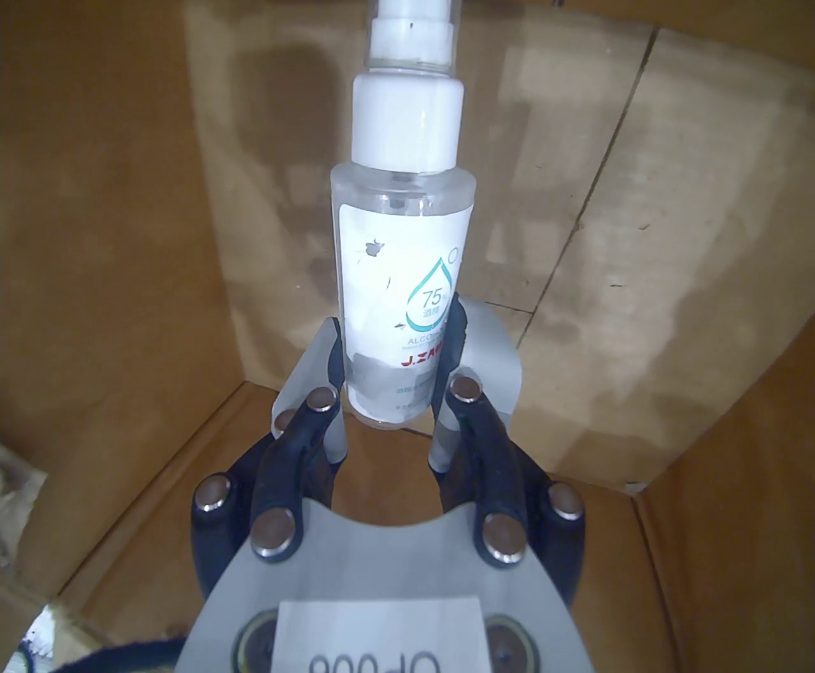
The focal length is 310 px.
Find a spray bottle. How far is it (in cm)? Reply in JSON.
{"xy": [400, 199], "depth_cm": 7.2}
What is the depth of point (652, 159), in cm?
10.0
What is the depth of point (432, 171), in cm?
7.3
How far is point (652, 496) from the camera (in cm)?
18.2
